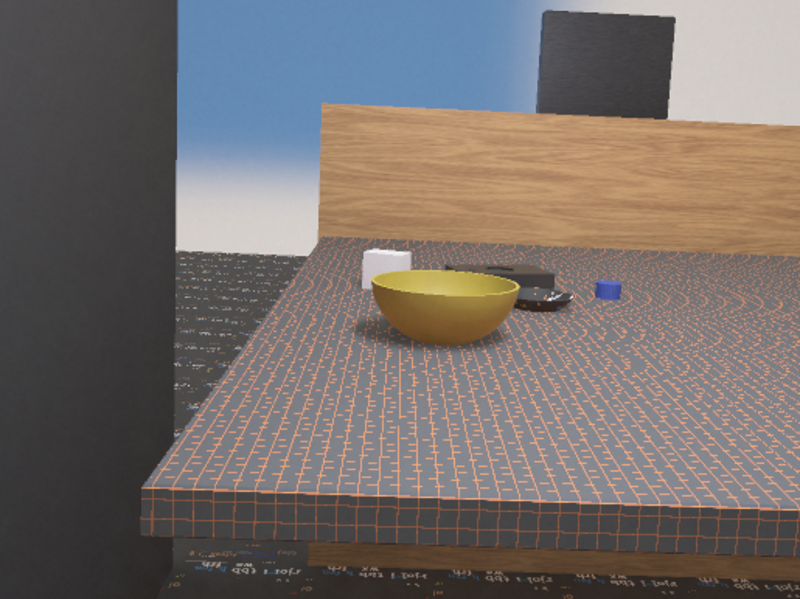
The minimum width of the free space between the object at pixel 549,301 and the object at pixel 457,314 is 9.7 cm.
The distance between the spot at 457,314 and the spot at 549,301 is 22.3 cm.
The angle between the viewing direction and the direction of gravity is 79 degrees.
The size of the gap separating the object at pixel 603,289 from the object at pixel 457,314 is 24.6 cm.
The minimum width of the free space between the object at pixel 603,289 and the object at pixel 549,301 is 7.2 cm.
